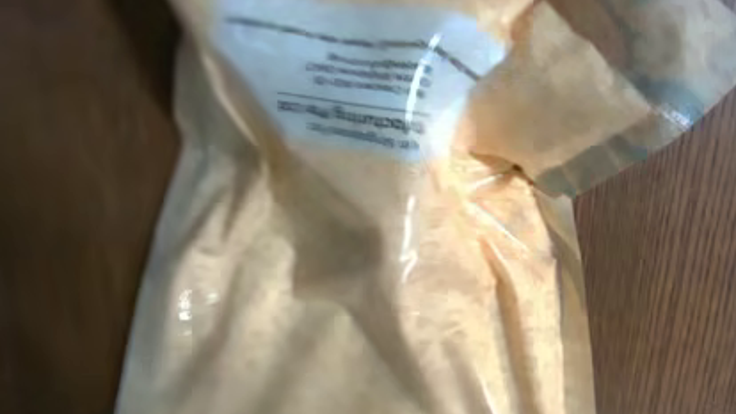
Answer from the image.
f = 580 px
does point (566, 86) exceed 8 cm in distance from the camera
yes

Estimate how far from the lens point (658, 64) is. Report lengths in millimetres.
Around 115 mm.

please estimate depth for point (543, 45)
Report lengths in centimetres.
Looks like 12.7 cm.

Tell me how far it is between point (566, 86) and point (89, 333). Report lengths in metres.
Looks like 0.160 m.

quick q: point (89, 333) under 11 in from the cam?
yes

